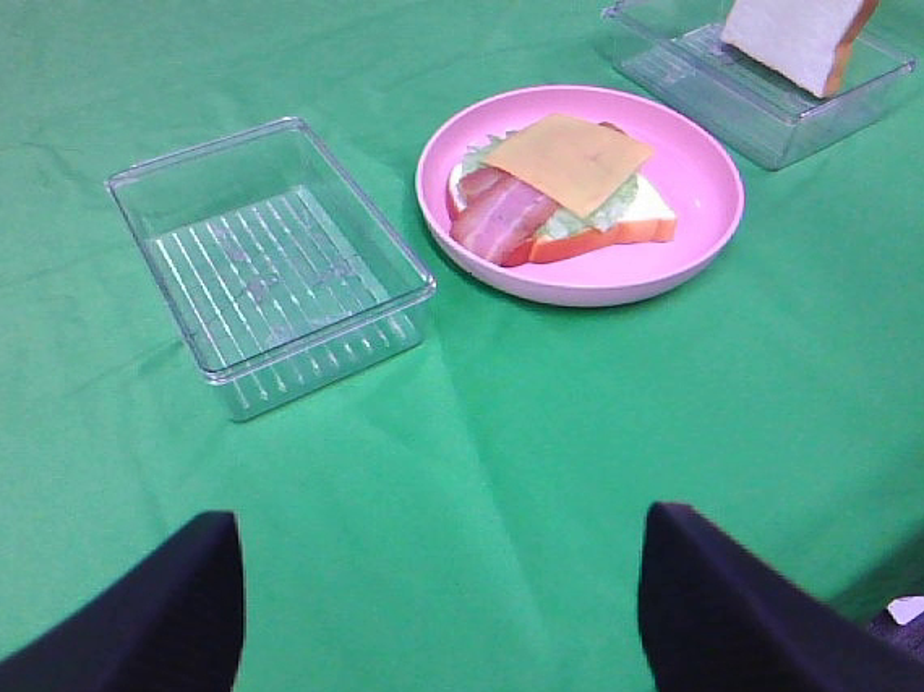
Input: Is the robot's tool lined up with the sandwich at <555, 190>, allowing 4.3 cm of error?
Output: No.
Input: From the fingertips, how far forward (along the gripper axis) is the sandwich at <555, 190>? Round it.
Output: 41 cm.
